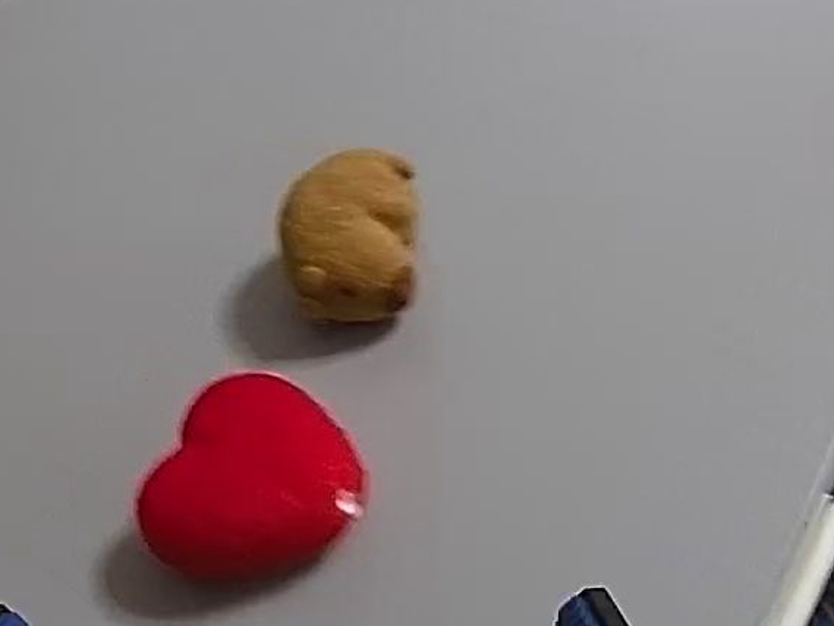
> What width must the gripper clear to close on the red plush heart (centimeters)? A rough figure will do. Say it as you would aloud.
Five centimetres
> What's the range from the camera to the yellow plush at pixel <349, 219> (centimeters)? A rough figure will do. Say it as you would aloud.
Twenty-two centimetres
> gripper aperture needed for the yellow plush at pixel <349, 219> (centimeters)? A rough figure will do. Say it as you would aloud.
Three centimetres
